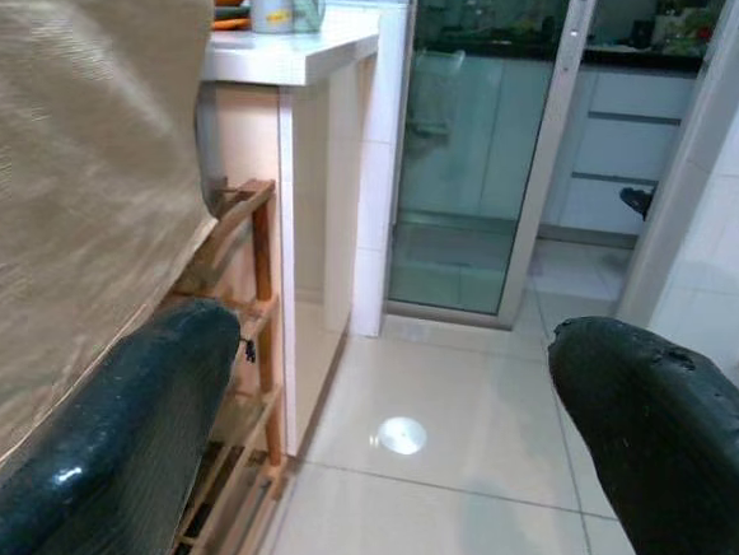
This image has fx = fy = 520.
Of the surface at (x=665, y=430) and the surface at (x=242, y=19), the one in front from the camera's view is the surface at (x=665, y=430).
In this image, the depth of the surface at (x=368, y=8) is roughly 103.3 cm.
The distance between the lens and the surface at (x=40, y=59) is 29.0 cm.
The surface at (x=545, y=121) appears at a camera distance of 119.9 cm.
